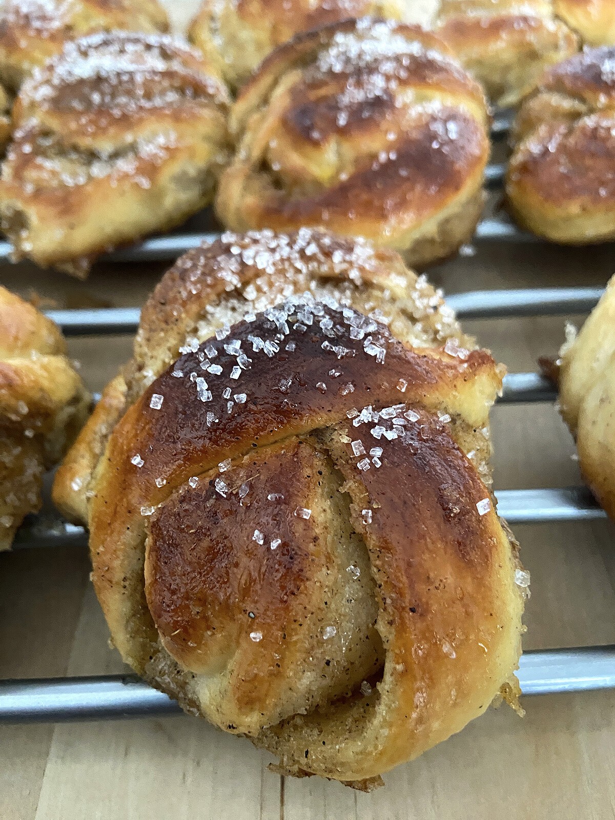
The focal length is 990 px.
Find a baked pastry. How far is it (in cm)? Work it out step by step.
Position in the image: (304, 504)
Endpoints: (239, 237), (370, 786)
Span in pixels = √((370 - 239)² + (786 - 237)²) = 564 px
Real span ≈ 8.5 cm
Distance = focal length · real span / span in pixels = 990 · 8.5 / 564 = 14.9 cm
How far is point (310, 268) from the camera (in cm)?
17.9
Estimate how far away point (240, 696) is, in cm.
14.4
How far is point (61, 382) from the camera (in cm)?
18.7
